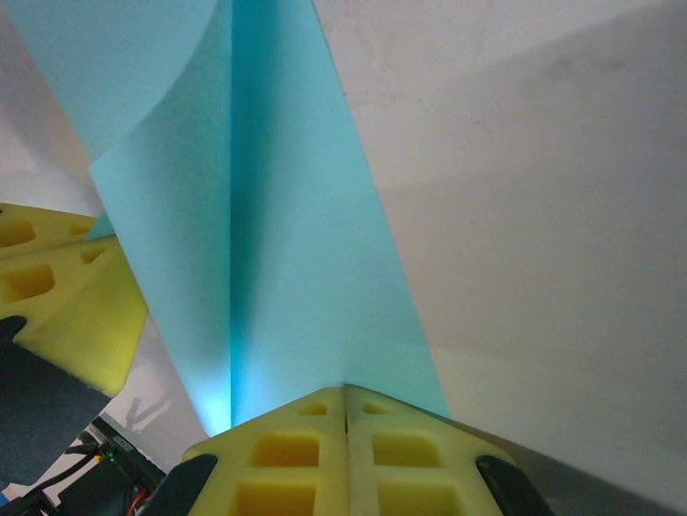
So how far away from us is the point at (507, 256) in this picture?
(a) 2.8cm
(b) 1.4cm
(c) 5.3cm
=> (c) 5.3cm
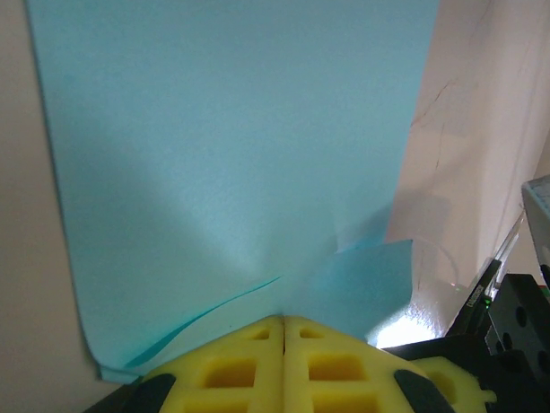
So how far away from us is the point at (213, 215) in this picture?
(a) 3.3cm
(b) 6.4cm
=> (b) 6.4cm
